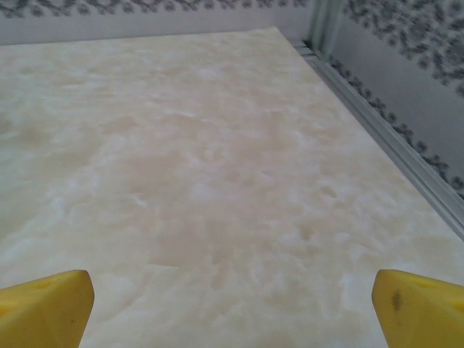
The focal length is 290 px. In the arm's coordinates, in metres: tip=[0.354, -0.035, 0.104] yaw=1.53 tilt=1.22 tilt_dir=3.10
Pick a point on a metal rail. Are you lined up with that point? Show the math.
Metal rail: pixel (391, 138)
Going straight down, the gripper lands: below the picture
Error right in the picture ≈ 0.198 m
Error up in the picture ≈ 0.237 m
Picture right, in the arm's axes = (cos(yaw), sin(yaw)) = (cos(1.53), sin(1.53)) = (0.041, 0.999)
Picture up, in the arm's axes = (-sin(yaw), cos(yaw)) = (-0.999, 0.041)
Move = error right × picture right + error up × picture up = 0.198 × (0.041, 0.999) + 0.237 × (-0.999, 0.041) = (-0.229, 0.208) m
Target = tip + move = (0.354, -0.035) + (-0.229, 0.208) = (0.125, 0.173) m
Length of the move = √((-0.229)² + 0.208²) = 0.309 m
Lined up (within 0.02 m)? 0.309 ≥ 0.02, so no
